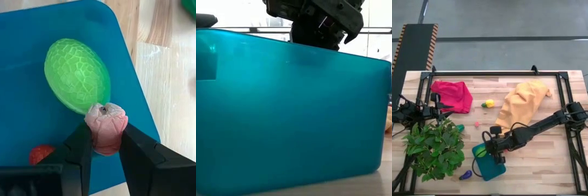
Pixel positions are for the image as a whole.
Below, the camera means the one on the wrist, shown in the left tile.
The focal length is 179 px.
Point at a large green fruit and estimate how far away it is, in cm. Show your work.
Position in the image: (76, 73)
Edges: (50, 88), (102, 61)
Span in pixels = √((102 − 50)² + (88 − 61)²) = 59 px
Actual span ≈ 4.7 cm
Distance = focal length × actual span ÷ span in pixels = 179 × 4.7 ÷ 59 = 14.3 cm
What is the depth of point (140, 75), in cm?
19.5
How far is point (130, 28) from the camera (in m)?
0.207
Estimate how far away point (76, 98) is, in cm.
13.9
